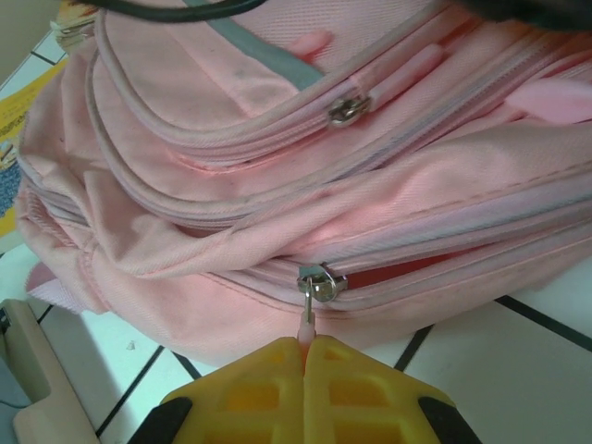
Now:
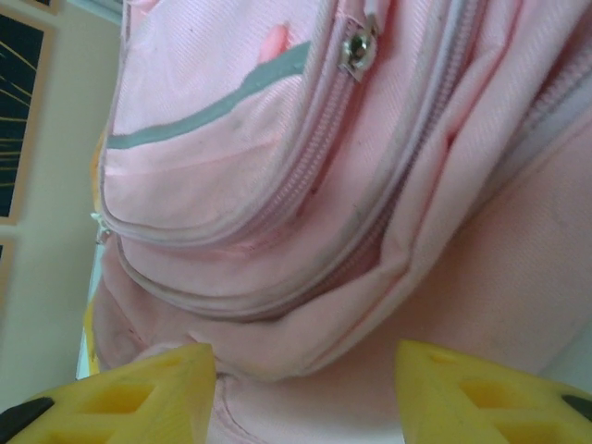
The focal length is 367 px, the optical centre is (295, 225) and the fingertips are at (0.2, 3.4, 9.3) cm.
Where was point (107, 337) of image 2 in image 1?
[35, 133]
